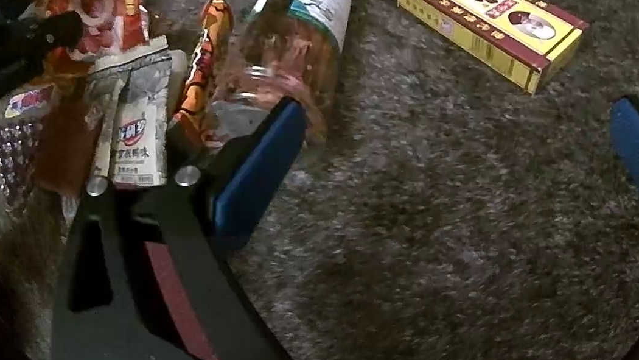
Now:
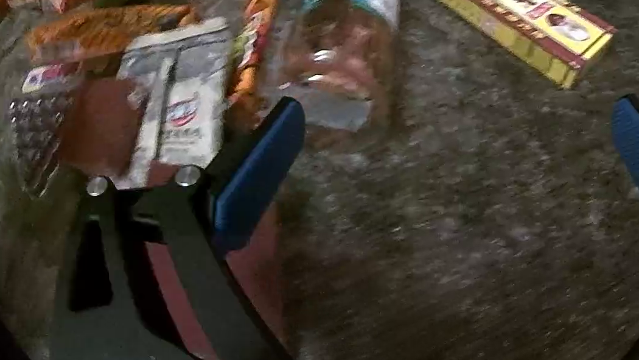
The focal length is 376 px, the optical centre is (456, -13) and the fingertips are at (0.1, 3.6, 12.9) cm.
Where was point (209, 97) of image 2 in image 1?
[154, 117]
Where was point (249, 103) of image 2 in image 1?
[194, 121]
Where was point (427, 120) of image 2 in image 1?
[376, 134]
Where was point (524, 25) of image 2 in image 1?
[482, 25]
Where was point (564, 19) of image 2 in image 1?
[528, 17]
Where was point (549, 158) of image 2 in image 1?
[508, 172]
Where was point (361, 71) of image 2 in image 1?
[296, 85]
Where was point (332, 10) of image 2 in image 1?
[273, 22]
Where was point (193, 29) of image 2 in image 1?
[143, 49]
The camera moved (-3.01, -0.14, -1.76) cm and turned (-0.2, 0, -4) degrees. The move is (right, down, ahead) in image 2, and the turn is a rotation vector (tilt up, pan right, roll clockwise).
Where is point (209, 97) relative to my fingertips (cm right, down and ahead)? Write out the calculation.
In image 1: (154, 117)
Lens distortion: too large to triangulate
Depth by eye: about 14.6 cm
Right of the camera: about -11.9 cm
Down from the camera: about 5.3 cm
From the fingertips = (right, down, depth) - fingertips = (-11.9, 5.3, 14.6) - (0.1, 3.6, 12.9) = (-12.0, 1.7, 1.7) cm
Between the fingers? no
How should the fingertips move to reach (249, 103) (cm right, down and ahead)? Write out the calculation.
In image 1: (194, 121)
Lens distortion: too large to triangulate
Depth by eye: about 16.3 cm
Right of the camera: about -10.5 cm
Down from the camera: about 5.9 cm
From the fingertips = (right, down, depth) - fingertips = (-10.5, 5.9, 16.3) - (0.1, 3.6, 12.9) = (-10.6, 2.3, 3.4) cm
Between the fingers? no
